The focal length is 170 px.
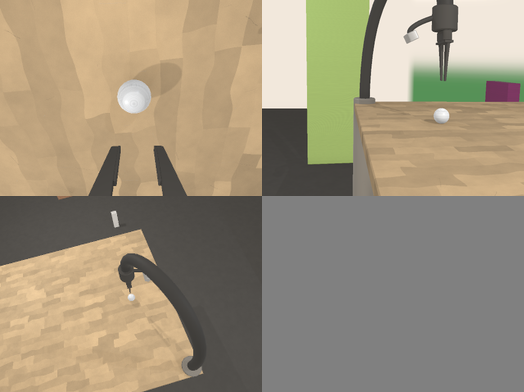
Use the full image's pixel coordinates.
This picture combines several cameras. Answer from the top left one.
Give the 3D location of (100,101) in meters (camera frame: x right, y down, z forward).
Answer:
(-0.043, 0.006, 0.245)

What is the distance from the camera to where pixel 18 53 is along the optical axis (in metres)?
0.223

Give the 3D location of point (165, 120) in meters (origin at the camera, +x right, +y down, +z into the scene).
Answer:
(0.053, 0.034, 0.252)

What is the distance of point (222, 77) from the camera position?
0.729 feet

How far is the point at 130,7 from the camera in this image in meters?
0.197

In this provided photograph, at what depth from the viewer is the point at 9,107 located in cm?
25.6

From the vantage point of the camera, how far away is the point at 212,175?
0.962 feet

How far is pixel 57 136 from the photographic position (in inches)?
10.78

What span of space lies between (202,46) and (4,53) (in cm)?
24.9

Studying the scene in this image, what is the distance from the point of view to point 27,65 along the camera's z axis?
0.229 meters

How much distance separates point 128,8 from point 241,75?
0.544ft

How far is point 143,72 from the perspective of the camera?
22.5 cm
